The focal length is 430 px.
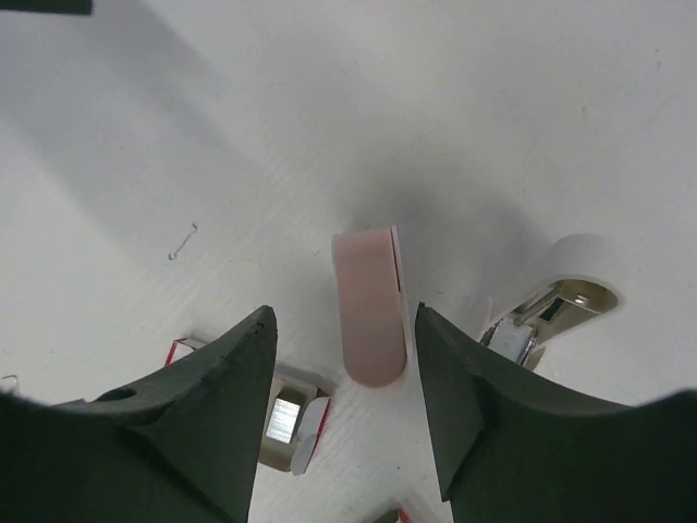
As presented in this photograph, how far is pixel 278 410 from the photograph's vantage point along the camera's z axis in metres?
0.189

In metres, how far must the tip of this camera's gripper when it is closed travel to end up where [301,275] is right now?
0.051

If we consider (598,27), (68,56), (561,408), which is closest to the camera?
(561,408)

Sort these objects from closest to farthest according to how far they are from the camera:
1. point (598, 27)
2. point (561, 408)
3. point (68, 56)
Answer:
point (561, 408) < point (598, 27) < point (68, 56)

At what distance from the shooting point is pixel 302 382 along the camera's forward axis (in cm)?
19.3

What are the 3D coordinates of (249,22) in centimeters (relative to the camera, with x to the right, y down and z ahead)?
(-4.7, -11.3, 19.6)

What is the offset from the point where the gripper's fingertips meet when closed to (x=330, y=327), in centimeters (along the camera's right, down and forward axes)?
(-0.8, 1.1, 4.4)

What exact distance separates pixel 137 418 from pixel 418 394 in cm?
15.4

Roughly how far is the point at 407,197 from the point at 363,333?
7.3 cm

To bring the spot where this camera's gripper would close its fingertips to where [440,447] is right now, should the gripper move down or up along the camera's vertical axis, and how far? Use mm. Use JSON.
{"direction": "down", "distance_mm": 30}

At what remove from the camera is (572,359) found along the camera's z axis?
0.598ft

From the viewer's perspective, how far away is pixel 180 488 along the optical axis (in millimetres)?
66

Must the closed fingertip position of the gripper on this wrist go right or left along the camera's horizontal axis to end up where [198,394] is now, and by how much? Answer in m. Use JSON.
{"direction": "left", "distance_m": 0.025}

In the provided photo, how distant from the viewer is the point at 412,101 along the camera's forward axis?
0.619 ft

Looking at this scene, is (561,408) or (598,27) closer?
(561,408)

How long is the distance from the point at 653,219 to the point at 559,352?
0.227ft

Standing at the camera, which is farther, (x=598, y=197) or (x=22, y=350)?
(x=22, y=350)

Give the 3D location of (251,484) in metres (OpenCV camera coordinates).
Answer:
(-0.026, 0.057, 0.109)

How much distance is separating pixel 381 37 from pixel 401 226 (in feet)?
0.281

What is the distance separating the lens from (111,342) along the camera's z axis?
204 millimetres

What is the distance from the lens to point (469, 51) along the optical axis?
0.186 meters

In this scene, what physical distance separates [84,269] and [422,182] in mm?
168

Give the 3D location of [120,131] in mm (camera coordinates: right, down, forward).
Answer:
(-111, -64, 203)

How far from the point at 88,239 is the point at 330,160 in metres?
0.124

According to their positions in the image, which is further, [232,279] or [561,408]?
[232,279]

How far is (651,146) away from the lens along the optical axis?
0.178 m

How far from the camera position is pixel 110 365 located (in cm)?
20.5
